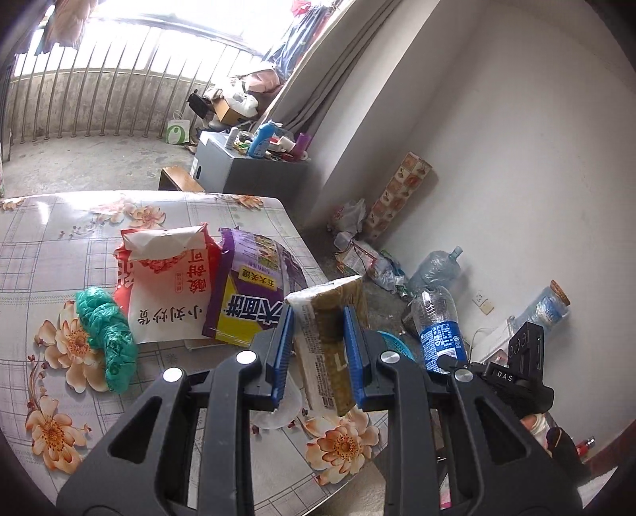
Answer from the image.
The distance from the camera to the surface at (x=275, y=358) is eight centimetres.
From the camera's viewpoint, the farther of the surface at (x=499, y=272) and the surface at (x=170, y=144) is the surface at (x=170, y=144).
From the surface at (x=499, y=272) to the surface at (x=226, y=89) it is two hundred twenty centimetres.
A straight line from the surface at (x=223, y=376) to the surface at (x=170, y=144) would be two hundred thirty-one centimetres long.
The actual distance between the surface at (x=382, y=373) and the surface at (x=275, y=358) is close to four centimetres.
